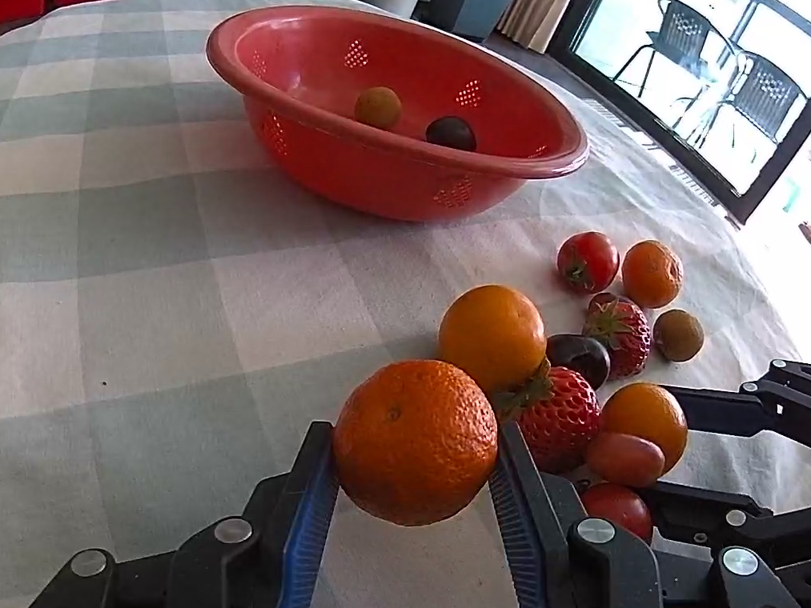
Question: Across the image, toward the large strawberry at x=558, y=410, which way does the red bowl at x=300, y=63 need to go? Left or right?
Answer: Right.

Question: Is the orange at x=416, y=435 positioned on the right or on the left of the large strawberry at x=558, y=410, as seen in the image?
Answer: Left.

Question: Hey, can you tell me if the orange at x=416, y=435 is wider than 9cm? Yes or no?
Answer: No.

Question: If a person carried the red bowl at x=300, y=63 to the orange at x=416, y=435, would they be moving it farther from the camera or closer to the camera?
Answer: Closer.

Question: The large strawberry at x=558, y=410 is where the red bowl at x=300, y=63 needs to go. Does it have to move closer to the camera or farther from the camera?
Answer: Closer.

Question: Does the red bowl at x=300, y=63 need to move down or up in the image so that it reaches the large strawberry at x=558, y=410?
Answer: Down.

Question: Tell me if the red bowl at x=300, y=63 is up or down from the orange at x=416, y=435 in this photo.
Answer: Up.

